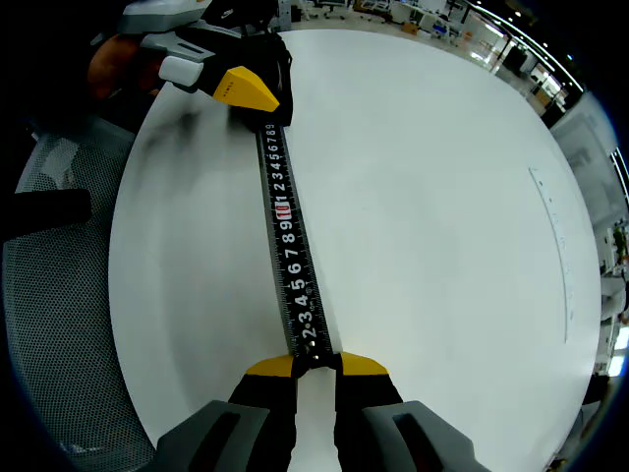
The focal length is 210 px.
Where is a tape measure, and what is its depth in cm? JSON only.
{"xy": [293, 269], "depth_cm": 12.0}
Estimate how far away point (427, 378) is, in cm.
12.4
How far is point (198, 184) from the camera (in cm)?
15.6
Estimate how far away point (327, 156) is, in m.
0.162
